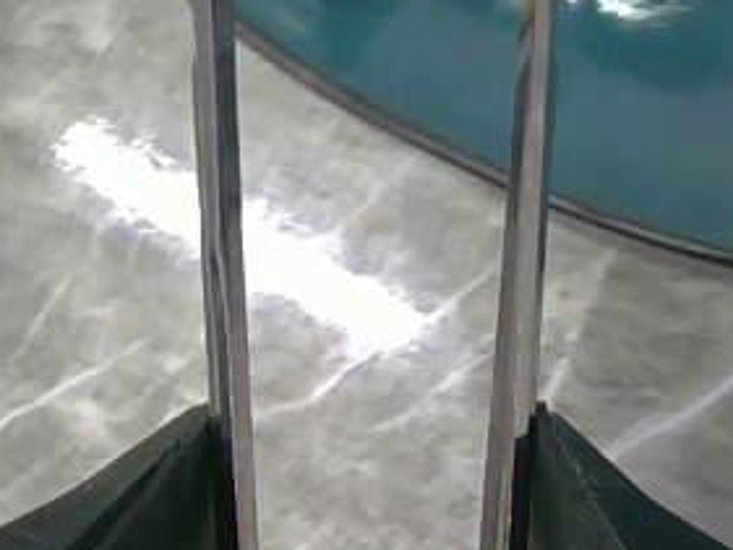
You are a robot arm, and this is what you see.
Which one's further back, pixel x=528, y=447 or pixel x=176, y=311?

My answer is pixel x=176, y=311.

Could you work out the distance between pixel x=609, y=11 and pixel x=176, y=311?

Roughly 12.1 cm.

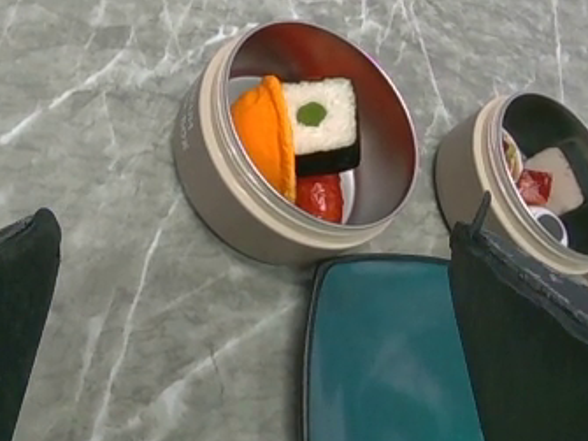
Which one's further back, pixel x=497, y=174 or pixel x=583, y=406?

My answer is pixel x=497, y=174.

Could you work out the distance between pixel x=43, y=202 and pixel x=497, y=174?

Roughly 23.9 cm.

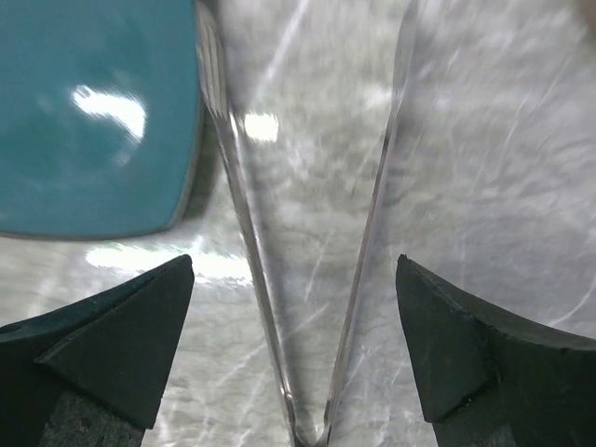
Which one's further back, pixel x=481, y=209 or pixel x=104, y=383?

My answer is pixel x=481, y=209.

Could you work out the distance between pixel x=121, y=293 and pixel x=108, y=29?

Roughly 18.0 cm.

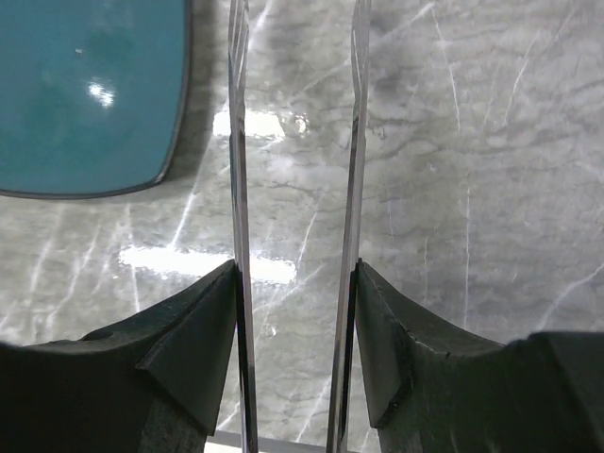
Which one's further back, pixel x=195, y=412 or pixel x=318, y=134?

My answer is pixel x=318, y=134.

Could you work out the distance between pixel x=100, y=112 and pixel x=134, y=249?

Roughly 8.6 cm.

